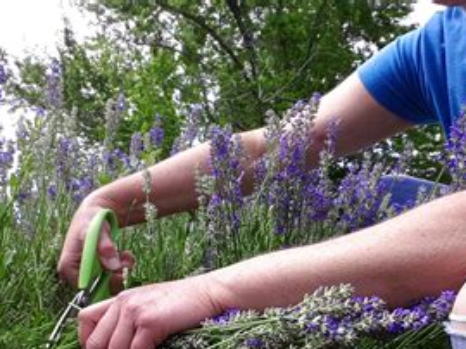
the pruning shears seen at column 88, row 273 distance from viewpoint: 152 centimetres.
